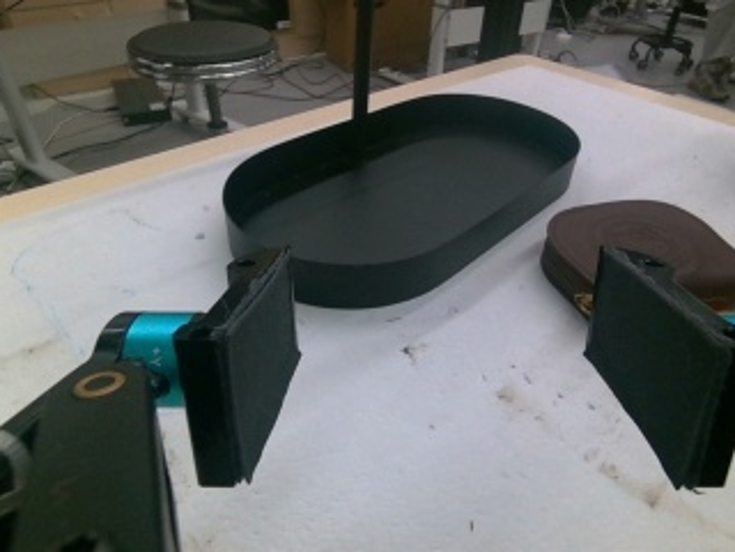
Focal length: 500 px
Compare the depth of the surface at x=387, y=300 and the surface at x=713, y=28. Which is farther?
the surface at x=713, y=28
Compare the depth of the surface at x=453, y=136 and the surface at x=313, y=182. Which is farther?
the surface at x=453, y=136
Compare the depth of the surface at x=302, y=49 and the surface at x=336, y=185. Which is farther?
the surface at x=302, y=49
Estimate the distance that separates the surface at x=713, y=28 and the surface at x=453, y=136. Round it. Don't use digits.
two hundred ninety-six centimetres
